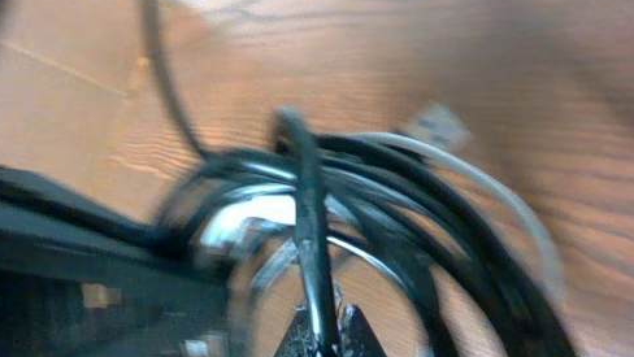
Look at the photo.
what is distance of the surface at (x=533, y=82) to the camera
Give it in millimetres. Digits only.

275

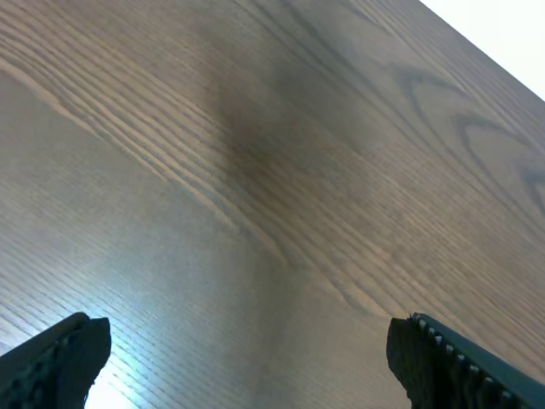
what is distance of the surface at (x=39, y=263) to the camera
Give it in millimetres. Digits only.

309

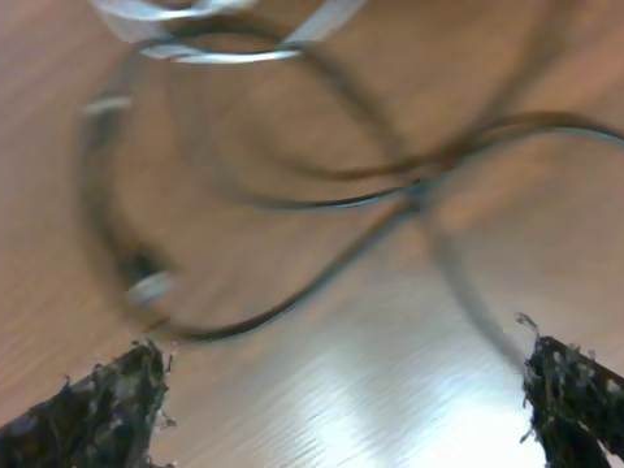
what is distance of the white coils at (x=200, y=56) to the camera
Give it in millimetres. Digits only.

236

